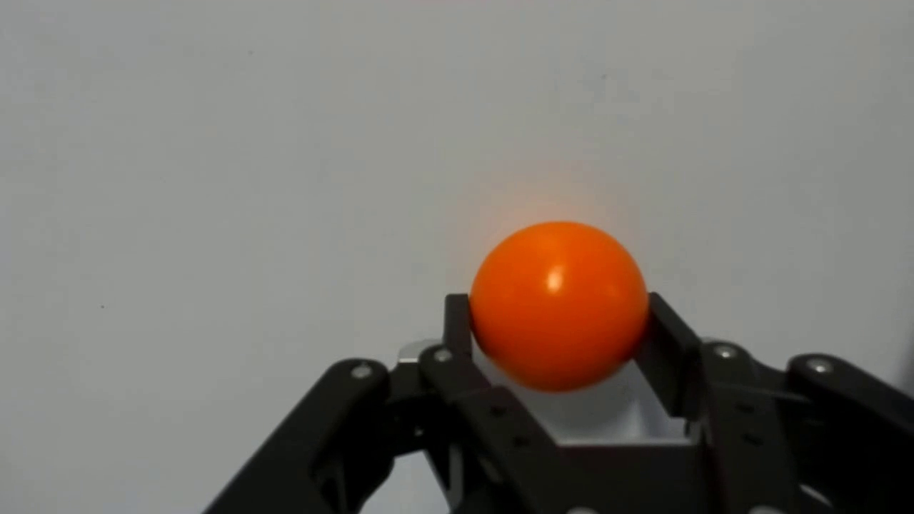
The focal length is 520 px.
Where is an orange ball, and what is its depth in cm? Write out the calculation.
Pixel: (560, 291)
Edge pixels: (470, 306), (648, 306)
Size in pixels = 648 − 470 = 178 px
True size ≈ 4.8 cm
Distance = focal length × true size ÷ size in pixels = 520 × 4.8 ÷ 178 = 14.0 cm
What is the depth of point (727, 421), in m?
0.09
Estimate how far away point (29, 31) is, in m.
0.16
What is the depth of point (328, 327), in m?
0.20
